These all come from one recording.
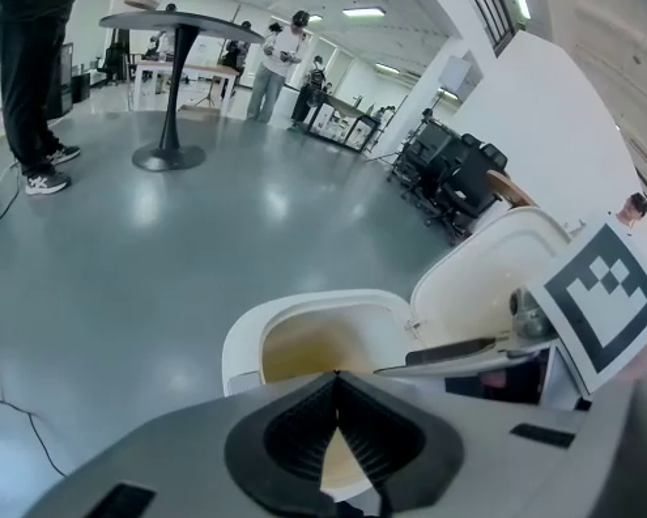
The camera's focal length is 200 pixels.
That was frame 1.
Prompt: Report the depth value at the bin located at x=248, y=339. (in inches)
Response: 6.5 in

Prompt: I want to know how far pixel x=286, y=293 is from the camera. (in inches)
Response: 28.3 in

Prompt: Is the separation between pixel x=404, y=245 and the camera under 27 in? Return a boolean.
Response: False

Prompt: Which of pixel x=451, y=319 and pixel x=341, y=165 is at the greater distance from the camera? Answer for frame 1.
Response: Pixel x=341, y=165

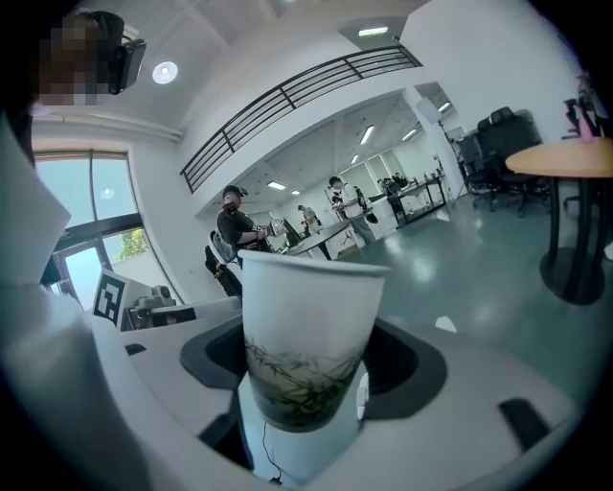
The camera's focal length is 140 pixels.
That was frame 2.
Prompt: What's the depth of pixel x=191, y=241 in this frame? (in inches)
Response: 104.4 in

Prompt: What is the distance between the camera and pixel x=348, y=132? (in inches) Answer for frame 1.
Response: 109.3 in

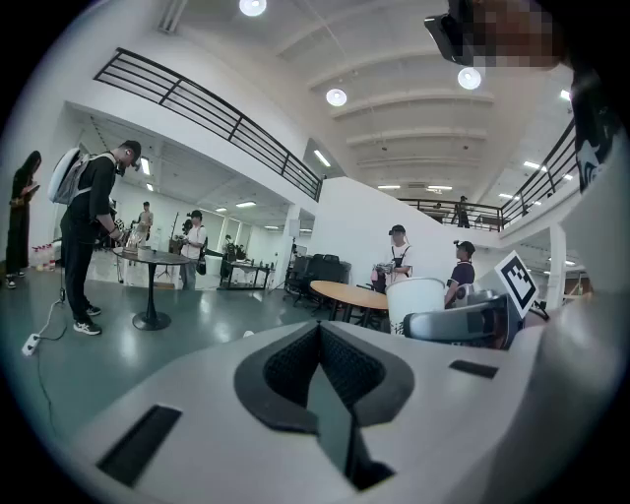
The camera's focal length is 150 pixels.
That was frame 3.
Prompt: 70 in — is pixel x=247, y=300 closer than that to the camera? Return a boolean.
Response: False

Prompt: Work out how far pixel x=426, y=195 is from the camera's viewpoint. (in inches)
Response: 241.4 in

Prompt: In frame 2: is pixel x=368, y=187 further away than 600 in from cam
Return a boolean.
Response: False

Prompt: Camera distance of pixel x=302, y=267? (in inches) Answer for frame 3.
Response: 135.7 in

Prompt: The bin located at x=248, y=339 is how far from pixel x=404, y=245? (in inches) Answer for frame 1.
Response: 55.4 in

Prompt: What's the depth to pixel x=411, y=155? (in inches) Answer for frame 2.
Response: 207.9 in

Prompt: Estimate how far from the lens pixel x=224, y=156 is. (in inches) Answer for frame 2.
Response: 103.5 in

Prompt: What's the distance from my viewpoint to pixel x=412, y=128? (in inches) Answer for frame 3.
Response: 144.0 in

